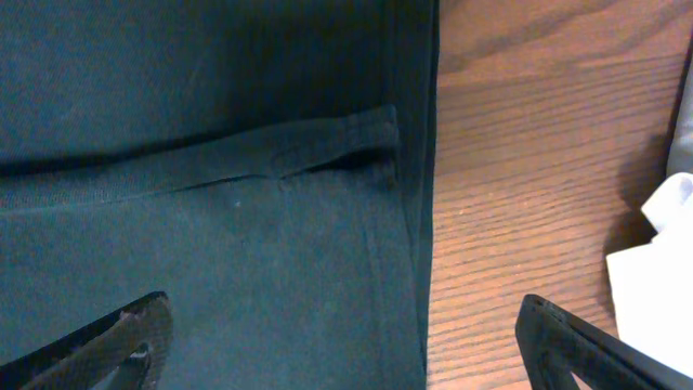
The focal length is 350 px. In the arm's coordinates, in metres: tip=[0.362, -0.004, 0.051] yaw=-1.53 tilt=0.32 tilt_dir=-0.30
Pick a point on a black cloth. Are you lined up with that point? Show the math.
Black cloth: pixel (141, 79)
Where the gripper would land: (328, 255)
Offset right in the picture ≈ -0.073 m
Offset up in the picture ≈ 0.073 m
Picture right, in the arm's axes = (cos(yaw), sin(yaw)) = (cos(-1.53), sin(-1.53)) = (0.041, -0.999)
Picture up, in the arm's axes = (-sin(yaw), cos(yaw)) = (0.999, 0.041)
Move = offset right × picture right + offset up × picture up = -0.073 × (0.041, -0.999) + 0.073 × (0.999, 0.041) = (0.070, 0.076) m
Target = tip + move = (0.362, -0.004) + (0.070, 0.076) = (0.432, 0.072) m
Length of the move = √(0.070² + 0.076²) = 0.103 m
Lined up (within 0.02 m)? 0.103 ≥ 0.02, so no
